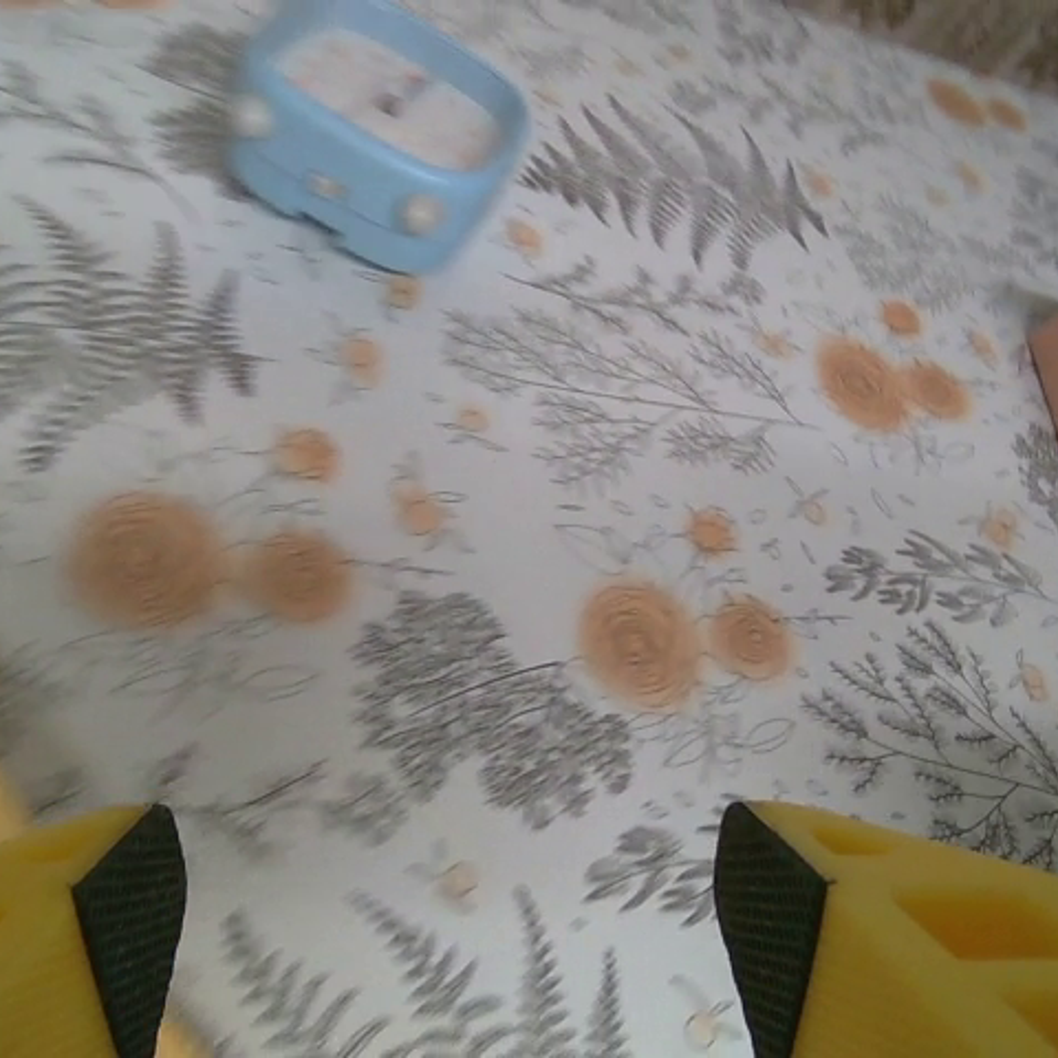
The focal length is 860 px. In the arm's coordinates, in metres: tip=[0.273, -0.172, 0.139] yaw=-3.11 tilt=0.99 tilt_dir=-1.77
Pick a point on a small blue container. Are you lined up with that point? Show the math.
Small blue container: pixel (373, 131)
Going straight down, the gripper lands at: (269, 927)
Gap right in the picture: about 0.008 m
Gap up in the picture: about 0.234 m
Picture right, in the arm's axes = (cos(yaw), sin(yaw)) = (cos(-3.11), sin(-3.11)) = (-1.000, -0.032)
Picture up, in the arm's axes = (-sin(yaw), cos(yaw)) = (0.032, -1.000)
Move = gap right * picture right + gap up * picture up = 0.008 * (-1.000, -0.032) + 0.234 * (0.032, -1.000) = (-0.001, -0.234) m
Target = tip + move = (0.273, -0.172) + (-0.001, -0.234) = (0.272, -0.406) m
Length of the move = sqrt((-0.001)^2 + (-0.234)^2) = 0.234 m
Lined up (within 0.02 m)? 0.234 >= 0.02, so no
